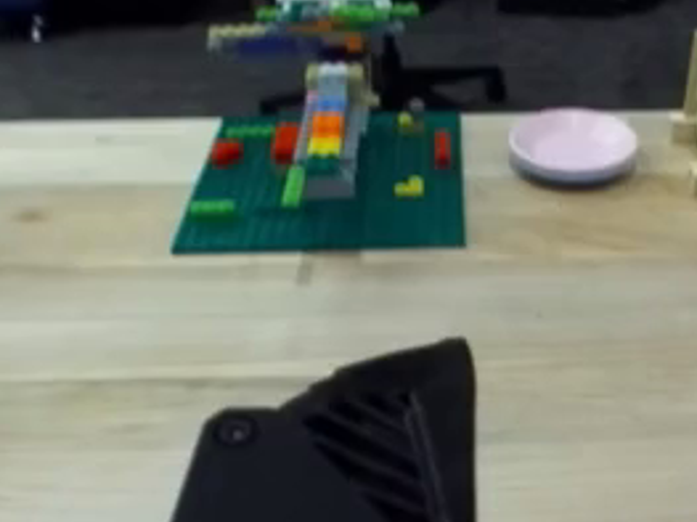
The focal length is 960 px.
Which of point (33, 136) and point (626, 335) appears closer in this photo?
point (626, 335)

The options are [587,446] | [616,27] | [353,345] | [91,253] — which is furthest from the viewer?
[616,27]

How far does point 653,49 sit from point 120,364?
2.729 metres

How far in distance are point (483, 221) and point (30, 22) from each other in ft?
10.302

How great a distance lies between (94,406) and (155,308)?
0.239ft

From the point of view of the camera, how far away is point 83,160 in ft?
2.128

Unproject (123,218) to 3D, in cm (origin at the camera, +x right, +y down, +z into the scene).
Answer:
(-12.9, -2.4, 58.3)

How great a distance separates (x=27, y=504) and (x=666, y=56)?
109.25 inches

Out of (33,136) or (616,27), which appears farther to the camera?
(616,27)

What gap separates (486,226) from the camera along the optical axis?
0.541 meters

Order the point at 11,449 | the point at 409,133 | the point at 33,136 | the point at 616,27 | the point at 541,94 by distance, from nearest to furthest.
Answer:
the point at 11,449 → the point at 409,133 → the point at 33,136 → the point at 541,94 → the point at 616,27

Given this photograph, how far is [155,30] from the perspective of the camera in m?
3.323

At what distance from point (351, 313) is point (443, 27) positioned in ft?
9.076

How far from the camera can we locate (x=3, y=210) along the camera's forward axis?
23.62 inches

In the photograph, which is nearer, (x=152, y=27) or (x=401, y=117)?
(x=401, y=117)

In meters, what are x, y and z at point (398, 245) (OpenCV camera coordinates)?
(0.028, -0.009, 0.530)

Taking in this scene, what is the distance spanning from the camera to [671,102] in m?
2.592

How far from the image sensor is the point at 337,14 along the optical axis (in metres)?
0.559

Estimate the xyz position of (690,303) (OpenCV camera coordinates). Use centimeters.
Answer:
(17.2, 2.1, 46.7)

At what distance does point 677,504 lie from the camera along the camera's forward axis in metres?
0.363

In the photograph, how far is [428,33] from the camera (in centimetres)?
310.8

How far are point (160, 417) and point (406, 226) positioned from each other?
180 millimetres

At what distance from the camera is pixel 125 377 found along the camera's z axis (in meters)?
0.461
